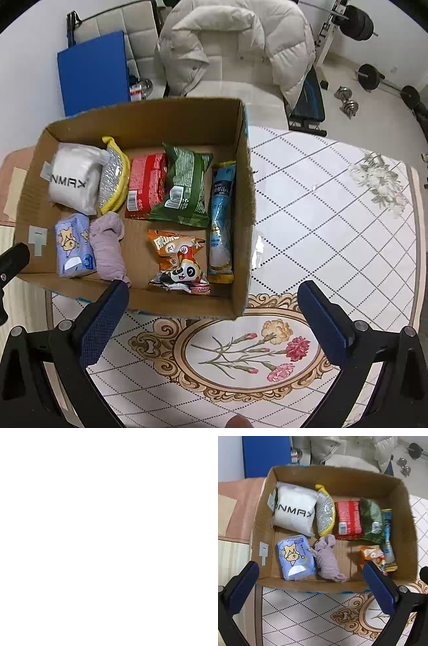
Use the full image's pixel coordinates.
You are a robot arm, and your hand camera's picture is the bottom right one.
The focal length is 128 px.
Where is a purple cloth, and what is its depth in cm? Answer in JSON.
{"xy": [328, 560], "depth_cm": 25.8}
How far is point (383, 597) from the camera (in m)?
0.069
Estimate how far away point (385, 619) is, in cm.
24.3
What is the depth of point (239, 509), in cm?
35.1
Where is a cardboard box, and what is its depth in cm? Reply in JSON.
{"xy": [403, 533], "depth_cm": 24.9}
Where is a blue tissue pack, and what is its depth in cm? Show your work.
Pixel: (296, 558)
Endpoints: (290, 537), (301, 579)
Span in pixels = √((301 − 290)² + (579 − 537)²) = 43 px
Real span ≈ 9.7 cm
Distance from the camera = focal length × real span ÷ span in pixels = 128 × 9.7 ÷ 43 = 28.9 cm
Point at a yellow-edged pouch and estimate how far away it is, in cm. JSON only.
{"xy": [326, 512], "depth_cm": 29.8}
